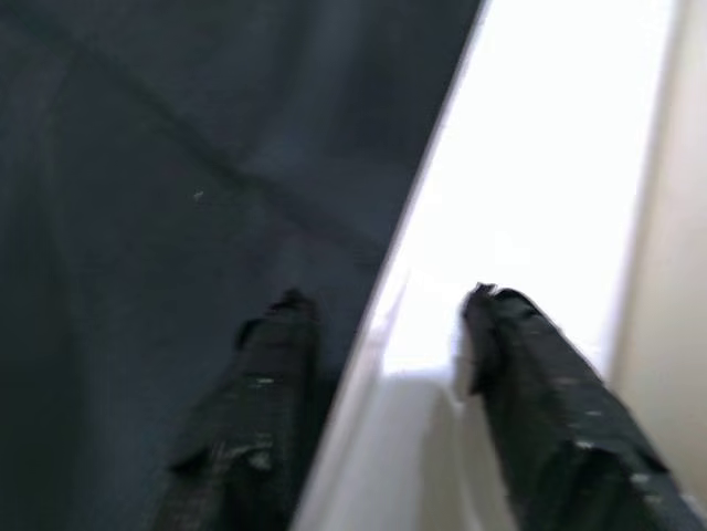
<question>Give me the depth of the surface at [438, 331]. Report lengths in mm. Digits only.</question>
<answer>103</answer>
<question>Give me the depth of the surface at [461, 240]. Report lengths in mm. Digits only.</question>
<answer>112</answer>
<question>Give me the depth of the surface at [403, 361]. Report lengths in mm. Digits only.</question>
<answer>100</answer>
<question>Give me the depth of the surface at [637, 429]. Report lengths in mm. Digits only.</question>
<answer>62</answer>
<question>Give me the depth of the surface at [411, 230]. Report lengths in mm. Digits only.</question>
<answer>112</answer>
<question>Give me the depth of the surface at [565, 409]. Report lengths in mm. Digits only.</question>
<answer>63</answer>
